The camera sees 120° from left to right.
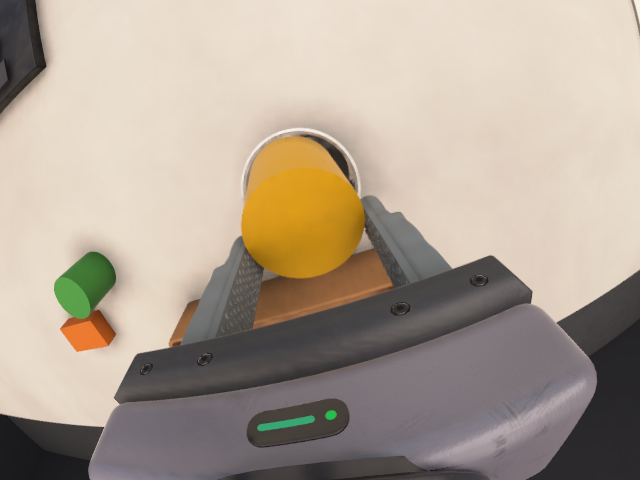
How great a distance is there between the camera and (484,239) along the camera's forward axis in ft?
1.17

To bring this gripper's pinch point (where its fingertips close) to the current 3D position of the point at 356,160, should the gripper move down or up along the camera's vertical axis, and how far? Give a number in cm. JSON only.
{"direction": "up", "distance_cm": 7.9}

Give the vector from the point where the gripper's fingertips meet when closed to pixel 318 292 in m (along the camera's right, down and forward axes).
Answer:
(0.005, 0.056, 0.115)

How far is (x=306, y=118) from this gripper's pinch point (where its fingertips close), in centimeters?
15.6

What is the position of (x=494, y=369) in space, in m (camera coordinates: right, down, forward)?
(0.030, 0.022, 0.043)

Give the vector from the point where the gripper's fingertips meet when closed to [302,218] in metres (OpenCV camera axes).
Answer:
(-0.003, -0.007, -0.028)

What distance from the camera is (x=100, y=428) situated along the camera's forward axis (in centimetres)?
174.4

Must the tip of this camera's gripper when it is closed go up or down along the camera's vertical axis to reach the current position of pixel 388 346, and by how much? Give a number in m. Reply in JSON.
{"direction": "down", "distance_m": 0.026}

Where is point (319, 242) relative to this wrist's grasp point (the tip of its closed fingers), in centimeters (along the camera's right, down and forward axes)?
(0.6, 0.5, -1.9)

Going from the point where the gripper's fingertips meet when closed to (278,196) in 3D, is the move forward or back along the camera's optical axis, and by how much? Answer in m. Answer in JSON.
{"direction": "back", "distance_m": 0.037}

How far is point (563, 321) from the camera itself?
150.8 centimetres

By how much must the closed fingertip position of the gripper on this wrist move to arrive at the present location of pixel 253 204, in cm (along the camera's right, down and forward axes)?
(-2.7, -1.4, -3.6)

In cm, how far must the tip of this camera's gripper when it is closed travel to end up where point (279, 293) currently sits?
15.2

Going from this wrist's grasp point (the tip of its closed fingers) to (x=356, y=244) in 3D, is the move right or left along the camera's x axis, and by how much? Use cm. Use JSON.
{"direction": "right", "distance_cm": 2.7}

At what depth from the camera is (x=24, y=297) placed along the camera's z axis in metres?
0.35

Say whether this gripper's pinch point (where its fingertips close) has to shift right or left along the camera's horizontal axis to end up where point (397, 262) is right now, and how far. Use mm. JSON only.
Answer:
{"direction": "right", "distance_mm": 34}

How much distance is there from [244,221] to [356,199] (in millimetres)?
59

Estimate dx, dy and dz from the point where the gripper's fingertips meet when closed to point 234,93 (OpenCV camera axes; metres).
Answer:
(-0.079, -0.142, 0.087)

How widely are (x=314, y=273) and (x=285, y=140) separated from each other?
0.09 m

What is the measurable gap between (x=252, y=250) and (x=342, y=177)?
0.06m
